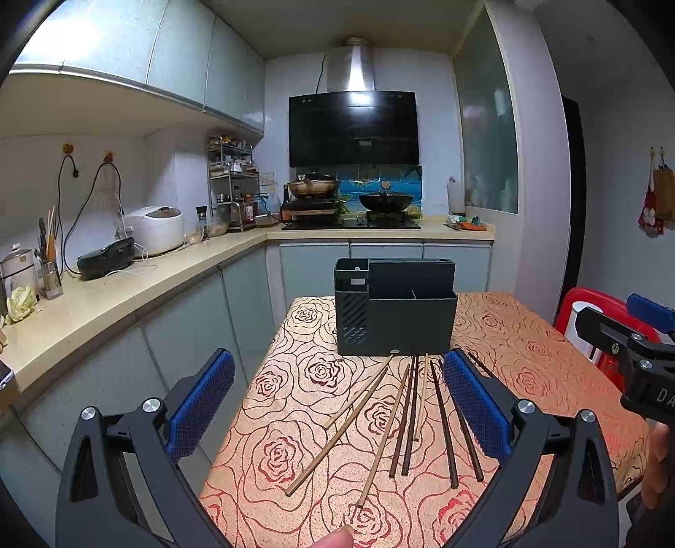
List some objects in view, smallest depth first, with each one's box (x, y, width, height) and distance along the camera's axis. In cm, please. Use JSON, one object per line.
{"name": "white rice cooker", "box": [123, 206, 62, 50], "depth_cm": 88.6}
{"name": "metal spice rack", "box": [207, 137, 53, 95], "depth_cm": 129.4}
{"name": "black wok", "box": [359, 191, 54, 22], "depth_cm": 134.5}
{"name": "black electrical appliance", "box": [289, 91, 130, 76], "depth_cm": 146.5}

